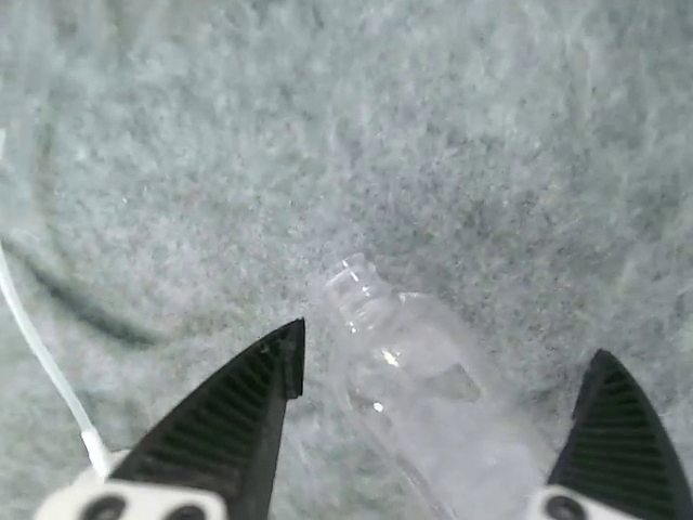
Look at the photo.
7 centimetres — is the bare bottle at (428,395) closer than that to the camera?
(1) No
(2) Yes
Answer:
1
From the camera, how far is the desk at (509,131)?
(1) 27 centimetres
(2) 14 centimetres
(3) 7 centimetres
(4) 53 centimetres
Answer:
2
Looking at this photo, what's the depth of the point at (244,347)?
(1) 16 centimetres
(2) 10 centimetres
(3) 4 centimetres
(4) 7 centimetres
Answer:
1
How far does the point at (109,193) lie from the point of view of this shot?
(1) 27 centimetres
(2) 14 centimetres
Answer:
2
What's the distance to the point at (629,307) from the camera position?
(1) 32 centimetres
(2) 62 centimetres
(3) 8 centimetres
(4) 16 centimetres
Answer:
4
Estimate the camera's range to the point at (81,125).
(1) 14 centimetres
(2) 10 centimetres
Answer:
1
